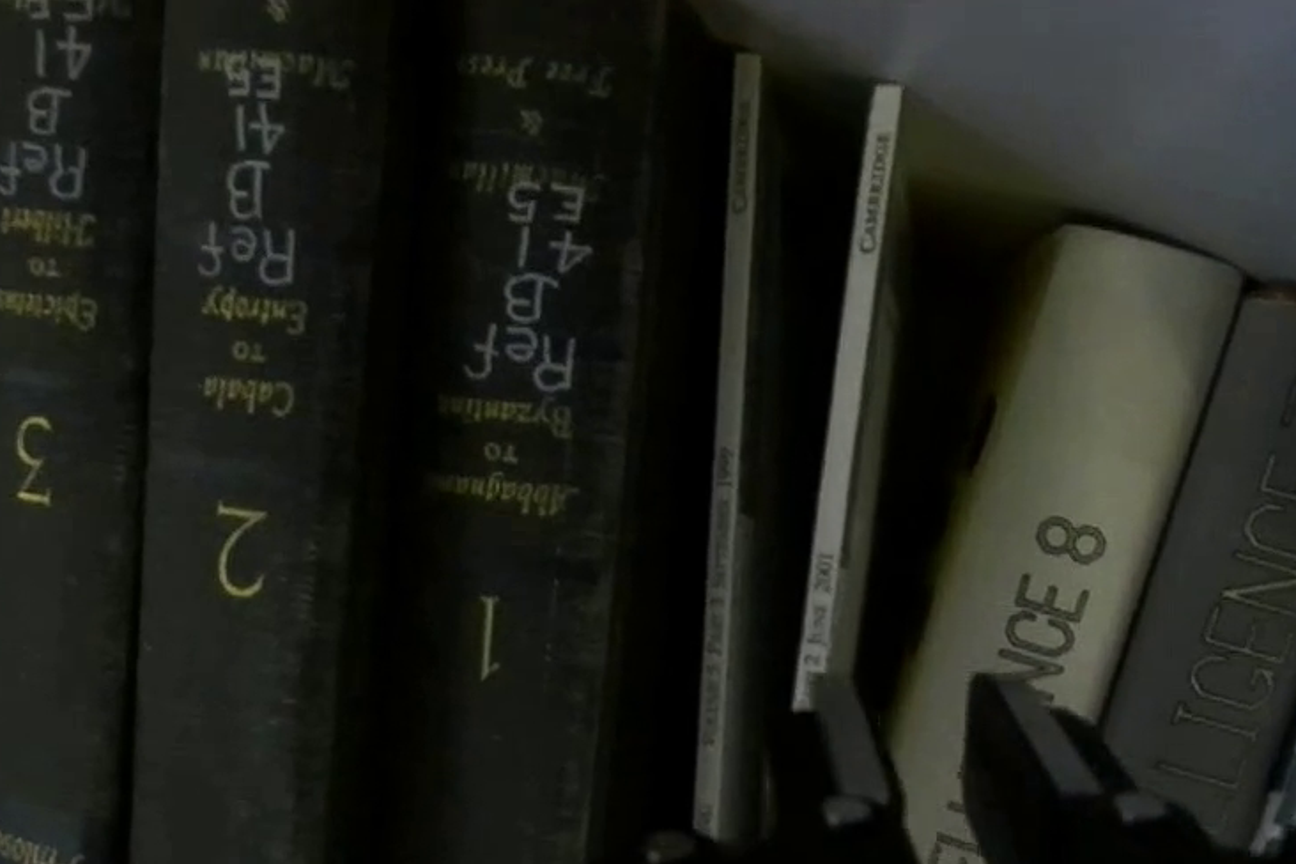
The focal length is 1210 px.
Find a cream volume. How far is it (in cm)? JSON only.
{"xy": [1064, 438], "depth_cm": 26.8}
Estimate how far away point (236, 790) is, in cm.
22.7
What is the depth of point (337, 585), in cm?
22.2
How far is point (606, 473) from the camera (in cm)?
22.6
